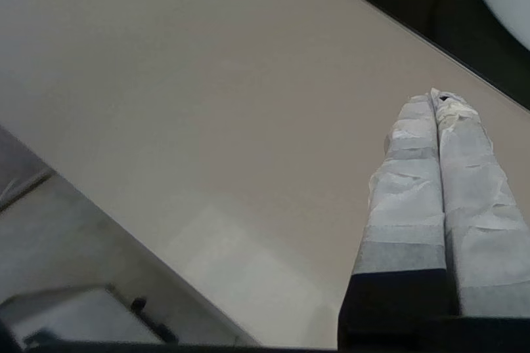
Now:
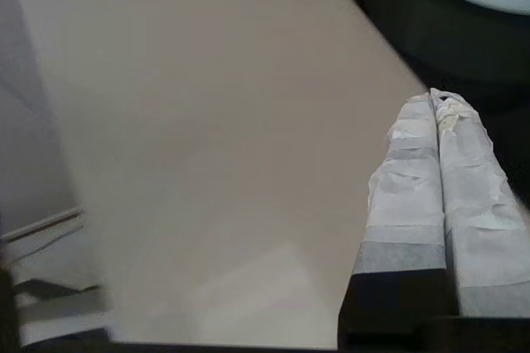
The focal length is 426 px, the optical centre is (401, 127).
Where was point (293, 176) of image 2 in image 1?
[210, 59]
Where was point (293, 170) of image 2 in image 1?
[209, 54]
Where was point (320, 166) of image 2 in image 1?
[232, 45]
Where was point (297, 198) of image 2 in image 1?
[222, 75]
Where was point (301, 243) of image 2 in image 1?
[241, 108]
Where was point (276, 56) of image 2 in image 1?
out of view
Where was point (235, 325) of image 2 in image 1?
[208, 181]
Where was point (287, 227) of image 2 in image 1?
[223, 99]
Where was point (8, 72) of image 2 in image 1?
out of view
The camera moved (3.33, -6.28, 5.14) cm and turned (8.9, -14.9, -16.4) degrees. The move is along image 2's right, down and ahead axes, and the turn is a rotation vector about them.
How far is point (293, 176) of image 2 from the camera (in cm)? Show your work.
In image 1: (210, 59)
Lens distortion: small
Without the rotation = (210, 59) rotated by (-8.9, 14.9, 16.4) degrees = (348, 96)
Parallax in y = 96 − 176 = -80 px
Pixels from centre = 96 − 127 = -31 px
Depth = (focal length × move down − pixels from centre × move ahead) / parallax = (426 × (-6.28) − (-31) × 5.14) / (-80) = (-2675.28 − (-159.34)) / (-80) = -2515.94 / (-80) = 31.4 cm
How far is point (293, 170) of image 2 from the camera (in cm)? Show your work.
In image 1: (209, 54)
Lens distortion: small
Without the rotation = (209, 54) rotated by (-8.9, 14.9, 16.4) degrees = (348, 92)
Parallax in y = 92 − 170 = -78 px
Pixels from centre = 92 − 127 = -35 px
Depth = (focal length × move down − pixels from centre × move ahead) / parallax = (426 × (-6.28) − (-35) × 5.14) / (-78) = (-2675.28 − (-179.9)) / (-78) = -2495.38 / (-78) = 32.0 cm
